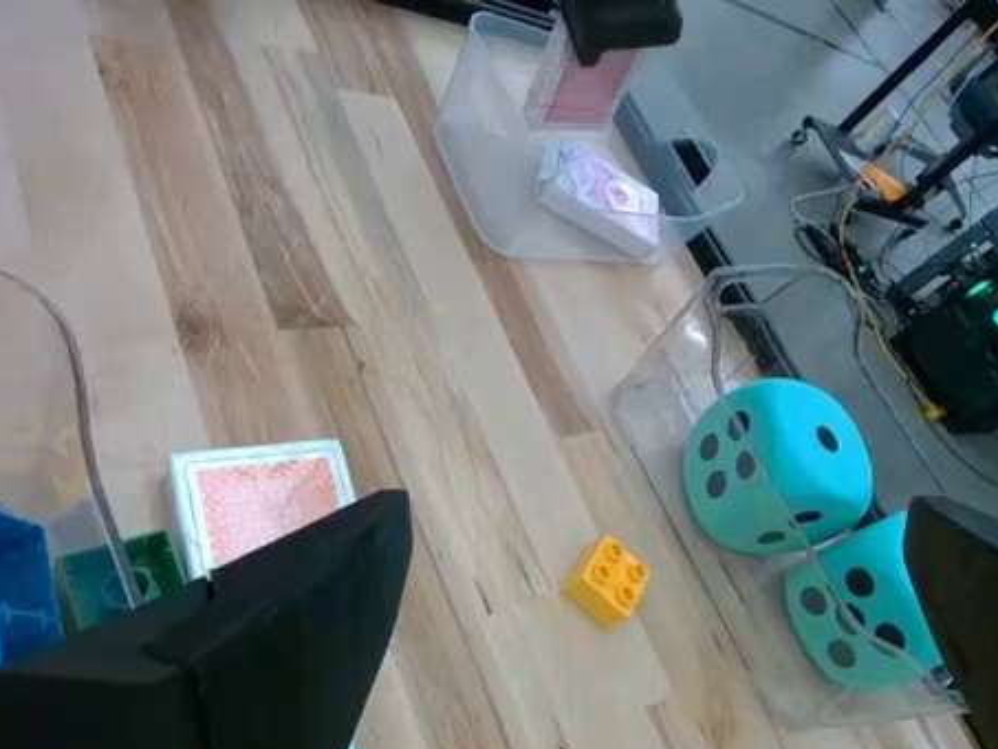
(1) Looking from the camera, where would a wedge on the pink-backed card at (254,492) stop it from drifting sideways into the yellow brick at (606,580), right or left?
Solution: Right.
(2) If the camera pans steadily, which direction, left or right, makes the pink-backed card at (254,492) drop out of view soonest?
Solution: Right.
